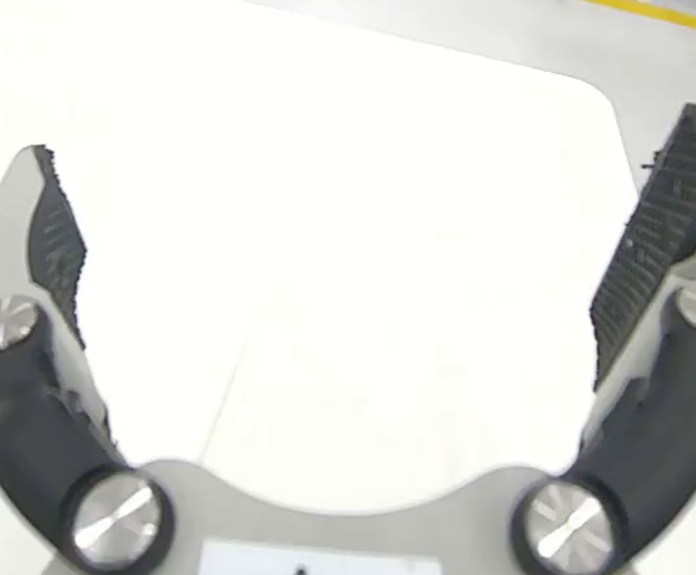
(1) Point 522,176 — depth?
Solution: It's about 0.442 metres away.
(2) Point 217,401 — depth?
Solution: It's about 0.320 metres away.
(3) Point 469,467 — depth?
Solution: It's about 0.328 metres away.
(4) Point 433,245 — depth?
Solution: It's about 0.394 metres away.
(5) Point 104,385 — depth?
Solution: It's about 0.312 metres away.
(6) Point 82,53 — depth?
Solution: It's about 0.429 metres away.
